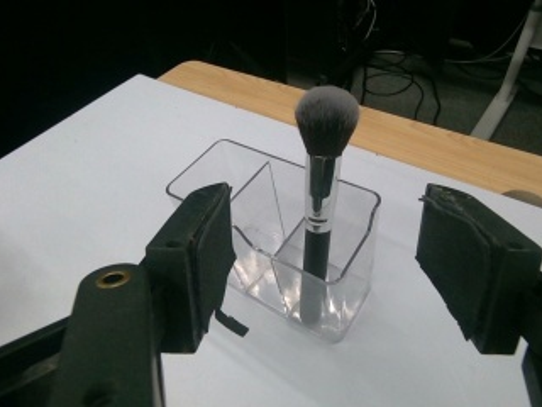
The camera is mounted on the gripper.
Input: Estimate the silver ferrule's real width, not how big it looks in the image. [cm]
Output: 1.8
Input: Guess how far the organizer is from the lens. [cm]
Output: 25.7
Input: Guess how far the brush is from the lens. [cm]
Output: 19.3
